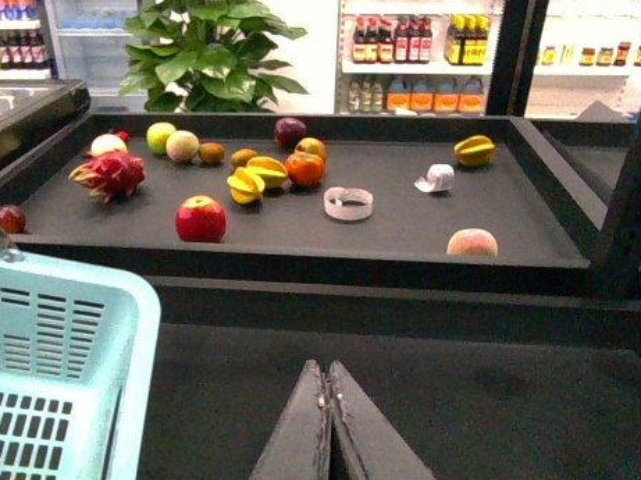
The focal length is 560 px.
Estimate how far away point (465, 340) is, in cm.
76.0
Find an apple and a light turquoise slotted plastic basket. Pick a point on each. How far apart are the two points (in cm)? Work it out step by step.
Apple: pixel (200, 219), depth ≈ 98.2 cm
Light turquoise slotted plastic basket: pixel (18, 361), depth ≈ 53.9 cm
Offset in the image plane ≈ 20.7 cm
Depth offset = 98.2 - 53.9 = 44.3 cm
Total distance = √(offset in the image plane² + depth offset²) = √(20.7² + 44.3²) = 48.9 cm
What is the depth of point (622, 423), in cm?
63.6
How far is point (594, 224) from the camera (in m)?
0.922
